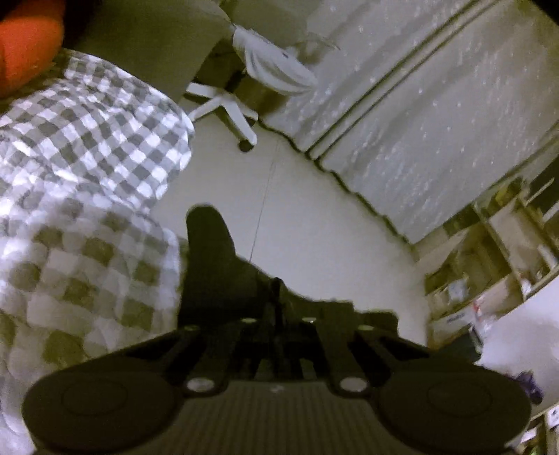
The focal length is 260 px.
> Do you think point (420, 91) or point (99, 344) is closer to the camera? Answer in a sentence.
Between point (420, 91) and point (99, 344), the one more in the foreground is point (99, 344).
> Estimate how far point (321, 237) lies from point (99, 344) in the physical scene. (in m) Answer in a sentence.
Taking depth into account, point (99, 344) and point (321, 237) are 1.131 meters apart.
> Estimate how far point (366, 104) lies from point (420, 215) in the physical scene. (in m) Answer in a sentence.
The real-world distance between point (420, 215) and point (366, 104) is approximately 0.980 meters.
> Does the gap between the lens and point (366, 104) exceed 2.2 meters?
No.
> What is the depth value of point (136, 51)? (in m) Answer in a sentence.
Along the camera's viewing axis, point (136, 51) is 0.207 meters out.
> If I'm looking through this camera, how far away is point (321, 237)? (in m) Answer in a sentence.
Point (321, 237) lies at roughly 1.189 meters from the camera.
